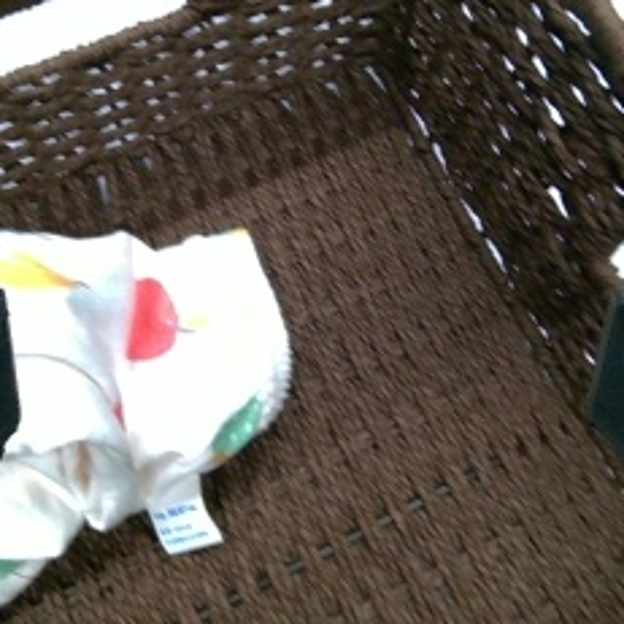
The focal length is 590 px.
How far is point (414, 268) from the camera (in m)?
0.241
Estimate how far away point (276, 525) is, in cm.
21.1
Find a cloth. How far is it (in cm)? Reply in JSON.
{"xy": [152, 347], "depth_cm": 20.0}
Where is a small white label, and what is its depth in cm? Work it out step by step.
Pixel: (185, 528)
Edges: (156, 535), (211, 520)
Size in pixels = sqrt((211 - 156)**2 + (535 - 520)**2) = 57 px
Physical size ~ 2.1 cm
Distance = focal length * physical size / size in pixels = 590 * 2.1 / 57 = 21.7 cm
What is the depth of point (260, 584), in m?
0.204
